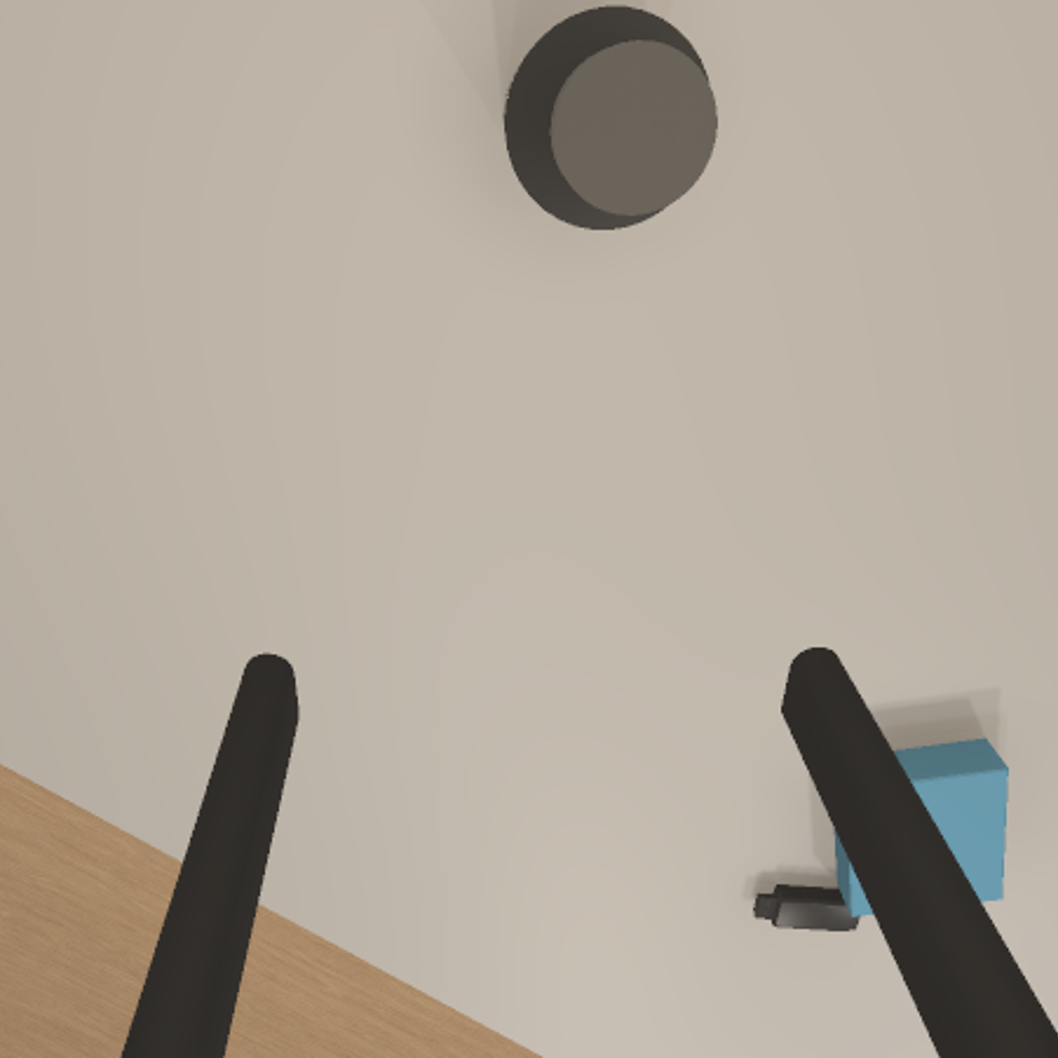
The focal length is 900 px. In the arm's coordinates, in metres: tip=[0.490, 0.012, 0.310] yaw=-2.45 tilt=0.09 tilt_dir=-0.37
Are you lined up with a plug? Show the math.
Plug: pixel (805, 909)
Going straight down, the gripper lands at: (515, 299)
Error right in the picture ≈ 0.146 m
Error up in the picture ≈ -0.291 m
Picture right, in the arm's axes = (cos(yaw), sin(yaw)) = (cos(-2.45), sin(-2.45)) = (-0.770, -0.638)
Picture up, in the arm's axes = (-sin(yaw), cos(yaw)) = (0.638, -0.770)
Move = error right × picture right + error up × picture up = 0.146 × (-0.770, -0.638) + (-0.291) × (0.638, -0.770) = (-0.298, 0.131) m
Goal = tip + move = (0.490, 0.012) + (-0.298, 0.131) = (0.192, 0.143) m
Distance to move = √((-0.298)² + 0.131²) = 0.326 m
Lined up (within 0.02 m)? 0.326 ≥ 0.02, so no
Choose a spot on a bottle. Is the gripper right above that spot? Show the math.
Bottle: pixel (611, 118)
Going straight down, the gripper lands at: (515, 299)
Error right in the picture ≈ 0.014 m
Error up in the picture ≈ 0.065 m
Picture right, in the arm's axes = (cos(yaw), sin(yaw)) = (cos(-2.45), sin(-2.45)) = (-0.770, -0.638)
Picture up, in the arm's axes = (-sin(yaw), cos(yaw)) = (0.638, -0.770)
Move = error right × picture right + error up × picture up = 0.014 × (-0.770, -0.638) + 0.065 × (0.638, -0.770) = (0.031, -0.059) m
Goal = tip + move = (0.490, 0.012) + (0.031, -0.059) = (0.521, -0.047) m
Distance to move = √(0.031² + (-0.059)²) = 0.067 m
Lined up (within 0.02 m)? 0.067 ≥ 0.02, so no
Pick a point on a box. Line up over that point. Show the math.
Box: pixel (960, 812)
Going straight down, the gripper lands at: (515, 299)
Error right in the picture ≈ 0.199 m
Error up in the picture ≈ -0.219 m
Picture right, in the arm's axes = (cos(yaw), sin(yaw)) = (cos(-2.45), sin(-2.45)) = (-0.770, -0.638)
Picture up, in the arm's axes = (-sin(yaw), cos(yaw)) = (0.638, -0.770)
Move = error right × picture right + error up × picture up = 0.199 × (-0.770, -0.638) + (-0.219) × (0.638, -0.770) = (-0.293, 0.042) m
Goal = tip + move = (0.490, 0.012) + (-0.293, 0.042) = (0.197, 0.054) m
Distance to move = √((-0.293)² + 0.042²) = 0.296 m
Already lined up (within 0.02 m)? 0.296 ≥ 0.02, so no
